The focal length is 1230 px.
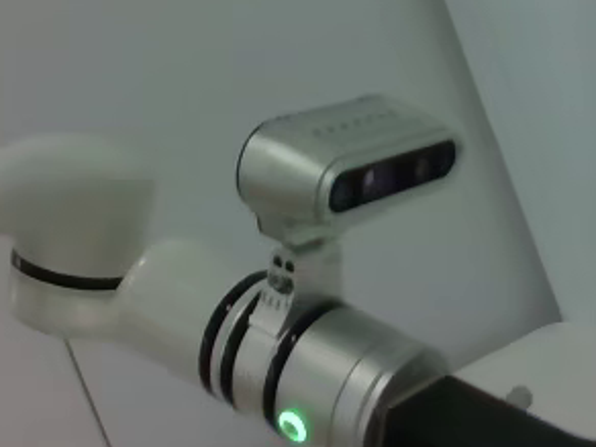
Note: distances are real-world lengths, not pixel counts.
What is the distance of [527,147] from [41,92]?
1.344 ft

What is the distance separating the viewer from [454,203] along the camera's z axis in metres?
1.100

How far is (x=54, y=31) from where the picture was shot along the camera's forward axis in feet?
3.191

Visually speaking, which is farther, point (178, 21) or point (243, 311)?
point (178, 21)

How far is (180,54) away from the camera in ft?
3.304

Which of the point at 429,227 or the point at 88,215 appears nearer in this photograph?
the point at 88,215

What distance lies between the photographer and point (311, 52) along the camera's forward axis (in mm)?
1043

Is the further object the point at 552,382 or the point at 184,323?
the point at 552,382

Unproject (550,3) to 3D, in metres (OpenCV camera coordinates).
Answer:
(0.198, -0.173, 0.952)

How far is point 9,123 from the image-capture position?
3.170ft

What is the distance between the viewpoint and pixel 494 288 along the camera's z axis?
44.28 inches

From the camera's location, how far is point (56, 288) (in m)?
0.617

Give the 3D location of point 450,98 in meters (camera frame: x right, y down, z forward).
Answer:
(0.135, -0.111, 1.087)

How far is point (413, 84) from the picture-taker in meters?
1.077

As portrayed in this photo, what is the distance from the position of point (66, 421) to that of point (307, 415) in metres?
0.484

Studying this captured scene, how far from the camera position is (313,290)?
1.874 ft

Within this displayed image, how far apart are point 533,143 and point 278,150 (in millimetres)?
546

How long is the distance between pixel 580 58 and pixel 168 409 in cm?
43.6

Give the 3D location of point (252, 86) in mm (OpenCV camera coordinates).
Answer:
(-38, -114, 1029)

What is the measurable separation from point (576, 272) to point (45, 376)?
0.459 metres

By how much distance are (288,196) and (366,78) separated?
1.751 ft
